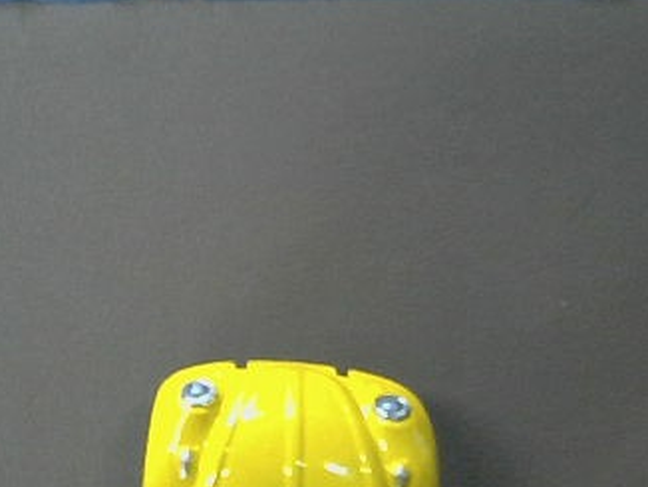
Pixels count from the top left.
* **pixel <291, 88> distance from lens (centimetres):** 17.7
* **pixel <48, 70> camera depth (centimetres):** 17.4
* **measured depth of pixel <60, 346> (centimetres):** 17.5
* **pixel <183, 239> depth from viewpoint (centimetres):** 17.6
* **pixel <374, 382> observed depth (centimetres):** 16.1
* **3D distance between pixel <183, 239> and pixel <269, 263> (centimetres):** 1.7
